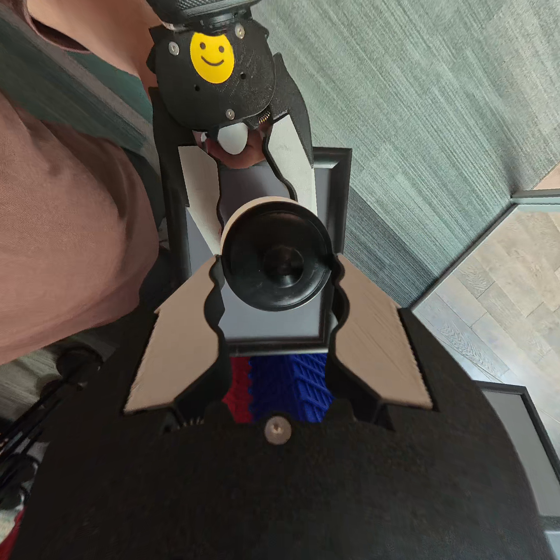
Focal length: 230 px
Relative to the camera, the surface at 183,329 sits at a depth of 3.2 inches.
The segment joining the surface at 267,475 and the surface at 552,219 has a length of 92.4 inches.
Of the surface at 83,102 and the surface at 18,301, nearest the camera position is the surface at 18,301.
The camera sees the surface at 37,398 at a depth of 56.8 inches.
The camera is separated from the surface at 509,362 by 73.0 inches.
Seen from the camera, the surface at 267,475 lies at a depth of 1.8 inches.
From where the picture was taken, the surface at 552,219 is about 60.0 inches away.
